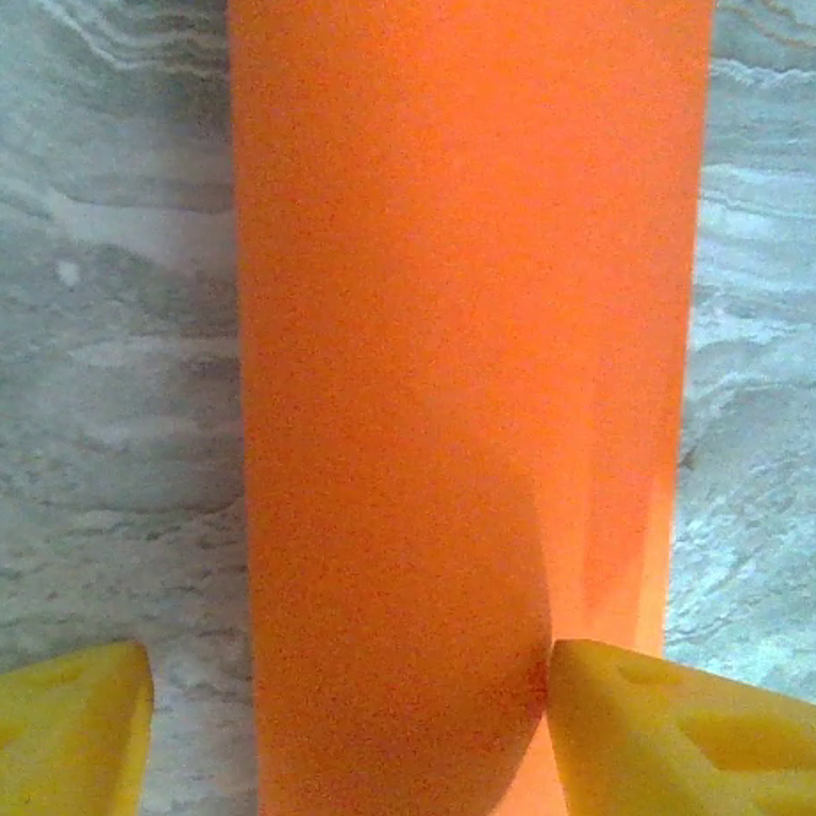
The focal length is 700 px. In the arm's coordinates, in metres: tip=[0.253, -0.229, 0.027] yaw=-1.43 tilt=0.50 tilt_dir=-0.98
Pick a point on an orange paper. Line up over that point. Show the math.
Orange paper: at (473, 349)
Going straight down, the gripper lands at: (337, 669)
Gap right in the picture ≈ 0.018 m
Gap up in the picture ≈ 0.044 m
Picture right, in the arm's axes = (cos(yaw), sin(yaw)) = (cos(-1.43), sin(-1.43)) = (0.140, -0.990)
Picture up, in the arm's axes = (-sin(yaw), cos(yaw)) = (0.990, 0.140)
Move = gap right × picture right + gap up × picture up = 0.018 × (0.140, -0.990) + 0.044 × (0.990, 0.140) = (0.046, -0.012) m
Goal = tip + move = (0.253, -0.229) + (0.046, -0.012) = (0.299, -0.241) m
Length of the move = √(0.046² + (-0.012)²) = 0.048 m
Already lined up (within 0.02 m)? 0.048 ≥ 0.02, so no
